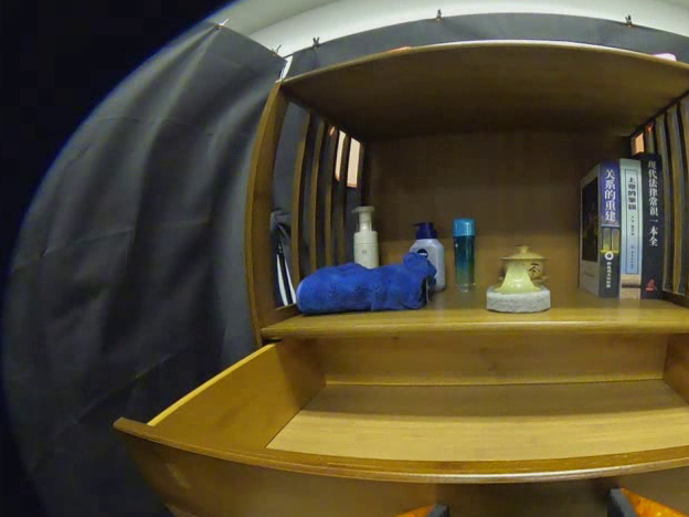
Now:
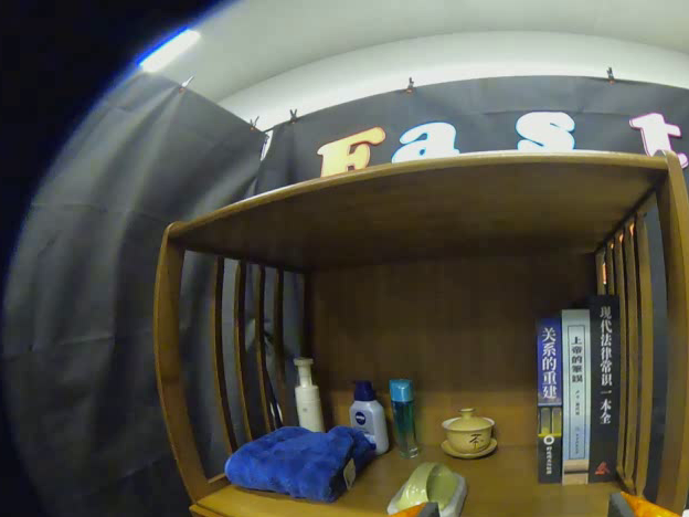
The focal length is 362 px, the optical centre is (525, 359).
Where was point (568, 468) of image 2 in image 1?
[624, 282]
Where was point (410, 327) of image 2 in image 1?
[467, 185]
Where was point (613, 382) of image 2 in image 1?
[659, 215]
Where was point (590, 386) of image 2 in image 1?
[642, 214]
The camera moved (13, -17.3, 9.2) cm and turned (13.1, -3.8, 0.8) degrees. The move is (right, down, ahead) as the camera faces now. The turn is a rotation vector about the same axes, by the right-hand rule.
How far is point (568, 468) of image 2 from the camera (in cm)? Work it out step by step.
Same point in image 1: (624, 282)
Lens distortion: too large to triangulate
Depth: about 44.4 cm
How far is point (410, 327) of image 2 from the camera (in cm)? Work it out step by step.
Same point in image 1: (467, 185)
Lens distortion: too large to triangulate
Depth: about 61.6 cm
